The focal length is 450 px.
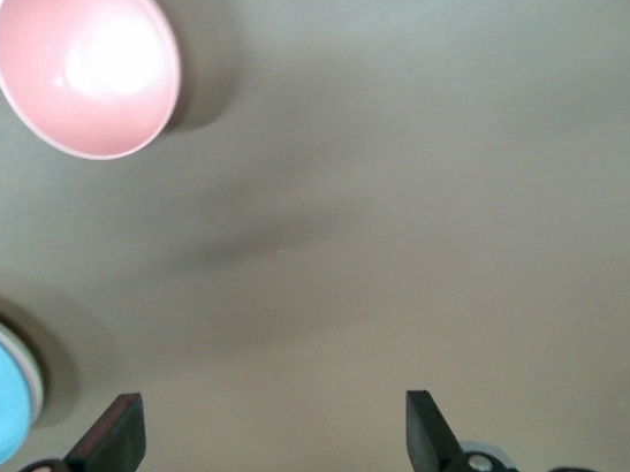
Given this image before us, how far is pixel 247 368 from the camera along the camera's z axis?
487 millimetres

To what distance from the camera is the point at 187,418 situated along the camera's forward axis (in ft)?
1.711

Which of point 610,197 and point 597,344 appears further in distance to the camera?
point 597,344

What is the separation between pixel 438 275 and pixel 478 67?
188mm

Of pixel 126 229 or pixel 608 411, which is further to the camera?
pixel 608 411

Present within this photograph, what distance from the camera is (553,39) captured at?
0.344 m

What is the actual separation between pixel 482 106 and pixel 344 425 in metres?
0.369

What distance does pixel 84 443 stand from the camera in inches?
4.53

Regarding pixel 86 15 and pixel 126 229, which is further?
pixel 126 229

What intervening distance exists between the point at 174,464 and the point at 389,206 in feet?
1.394

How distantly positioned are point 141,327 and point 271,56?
309 millimetres

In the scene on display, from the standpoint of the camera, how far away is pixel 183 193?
411 millimetres

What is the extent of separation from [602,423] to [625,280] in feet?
0.589

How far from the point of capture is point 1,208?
0.427 metres

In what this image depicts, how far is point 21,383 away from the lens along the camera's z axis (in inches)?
18.22

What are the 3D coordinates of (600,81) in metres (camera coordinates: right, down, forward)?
(0.226, -0.123, 0.354)

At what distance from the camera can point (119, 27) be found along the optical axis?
34.7cm

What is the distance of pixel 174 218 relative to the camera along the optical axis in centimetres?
42.1

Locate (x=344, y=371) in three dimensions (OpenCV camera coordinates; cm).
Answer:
(3.2, 14.6, 48.0)

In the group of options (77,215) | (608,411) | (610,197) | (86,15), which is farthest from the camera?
(608,411)

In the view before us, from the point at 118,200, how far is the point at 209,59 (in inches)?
6.27

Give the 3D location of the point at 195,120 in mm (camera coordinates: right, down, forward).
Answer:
(-104, -100, 383)

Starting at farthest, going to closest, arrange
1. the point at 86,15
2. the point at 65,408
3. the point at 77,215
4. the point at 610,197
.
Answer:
1. the point at 65,408
2. the point at 77,215
3. the point at 610,197
4. the point at 86,15
